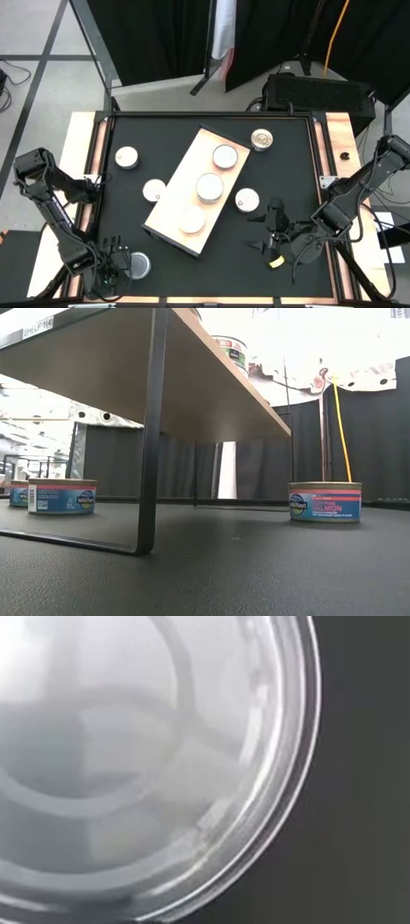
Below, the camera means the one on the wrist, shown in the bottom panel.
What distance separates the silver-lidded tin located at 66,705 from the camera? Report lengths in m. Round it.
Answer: 0.13 m.
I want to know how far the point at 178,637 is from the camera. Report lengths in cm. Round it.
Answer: 14 cm.
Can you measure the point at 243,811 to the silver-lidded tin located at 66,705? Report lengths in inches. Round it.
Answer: 2 in.
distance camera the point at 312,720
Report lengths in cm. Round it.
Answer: 15 cm.
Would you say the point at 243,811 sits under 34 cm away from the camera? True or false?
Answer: True.
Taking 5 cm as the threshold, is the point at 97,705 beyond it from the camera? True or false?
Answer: True.
